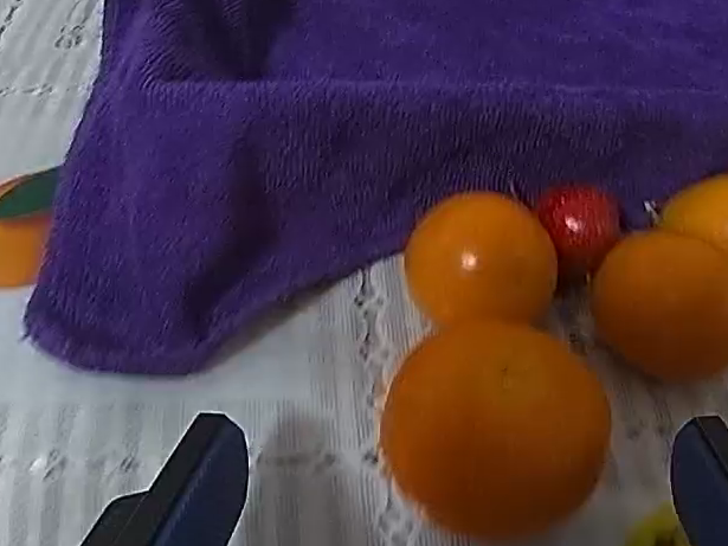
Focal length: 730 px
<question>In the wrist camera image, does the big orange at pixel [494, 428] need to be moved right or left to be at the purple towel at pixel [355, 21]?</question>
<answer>Left</answer>
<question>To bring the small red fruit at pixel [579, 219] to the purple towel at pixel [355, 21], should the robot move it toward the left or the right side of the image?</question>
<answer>Left</answer>
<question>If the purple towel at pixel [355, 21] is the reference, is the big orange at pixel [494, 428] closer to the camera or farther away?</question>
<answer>Closer</answer>
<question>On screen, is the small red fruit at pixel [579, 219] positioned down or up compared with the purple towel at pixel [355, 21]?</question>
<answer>Down</answer>
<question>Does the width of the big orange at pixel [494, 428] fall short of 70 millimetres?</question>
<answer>Yes</answer>
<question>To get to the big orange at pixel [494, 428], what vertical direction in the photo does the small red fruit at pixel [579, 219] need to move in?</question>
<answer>Down</answer>
